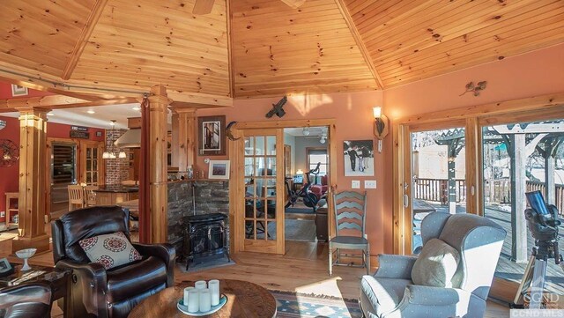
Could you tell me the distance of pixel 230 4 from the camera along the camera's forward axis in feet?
10.3

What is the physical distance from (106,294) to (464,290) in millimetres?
2688

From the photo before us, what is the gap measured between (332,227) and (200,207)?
212 centimetres

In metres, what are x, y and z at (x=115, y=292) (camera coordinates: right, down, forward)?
(-1.36, 1.09, 2.33)

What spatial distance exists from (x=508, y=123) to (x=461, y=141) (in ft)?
1.60

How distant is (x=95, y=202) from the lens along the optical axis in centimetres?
613

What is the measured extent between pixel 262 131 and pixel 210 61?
4.30 ft

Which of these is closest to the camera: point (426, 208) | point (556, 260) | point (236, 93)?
point (556, 260)

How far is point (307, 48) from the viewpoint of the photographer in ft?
11.6

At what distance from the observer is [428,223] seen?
8.28 ft

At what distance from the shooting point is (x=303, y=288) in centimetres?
326

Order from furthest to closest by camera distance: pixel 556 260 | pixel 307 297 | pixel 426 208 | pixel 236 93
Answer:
pixel 236 93 → pixel 426 208 → pixel 307 297 → pixel 556 260

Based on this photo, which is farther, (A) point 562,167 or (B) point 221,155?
(B) point 221,155

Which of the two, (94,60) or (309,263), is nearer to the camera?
(94,60)

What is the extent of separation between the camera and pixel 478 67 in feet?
9.80

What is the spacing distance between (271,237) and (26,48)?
3.90 m

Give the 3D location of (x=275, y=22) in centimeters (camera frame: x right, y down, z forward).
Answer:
(-8, -156, 324)

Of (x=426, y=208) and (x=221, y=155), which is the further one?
(x=221, y=155)

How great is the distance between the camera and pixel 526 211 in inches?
94.3

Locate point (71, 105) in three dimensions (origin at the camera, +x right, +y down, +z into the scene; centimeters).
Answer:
(-337, -86, 455)

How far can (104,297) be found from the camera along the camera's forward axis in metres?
2.26

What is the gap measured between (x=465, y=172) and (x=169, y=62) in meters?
3.81

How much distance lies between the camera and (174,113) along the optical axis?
190 inches
